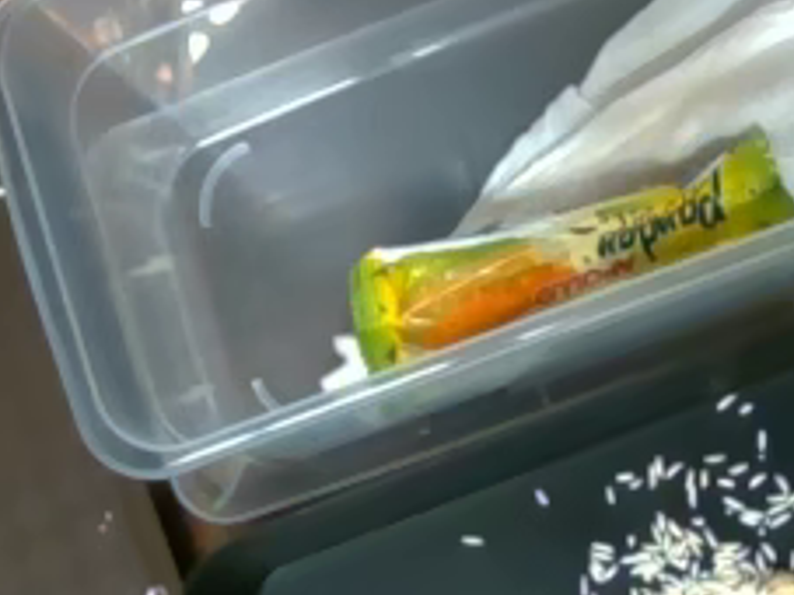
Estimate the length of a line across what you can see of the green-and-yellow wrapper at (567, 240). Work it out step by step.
True span ≈ 13.2 cm
Edge pixels: (353, 319), (774, 165)
Apparent span = √((774 − 353)² + (319 − 165)²) = 448 px
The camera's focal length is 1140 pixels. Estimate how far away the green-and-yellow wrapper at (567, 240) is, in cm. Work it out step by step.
Depth = focal length × true span / apparent span = 1140 × 13.2 / 448 = 33.6 cm
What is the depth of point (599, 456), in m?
0.355
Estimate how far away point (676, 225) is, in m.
0.335
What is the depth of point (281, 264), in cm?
37.3
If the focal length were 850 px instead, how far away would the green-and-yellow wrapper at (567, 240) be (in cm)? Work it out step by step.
Depth = focal length × true span / apparent span = 850 × 13.2 / 448 = 25.0 cm
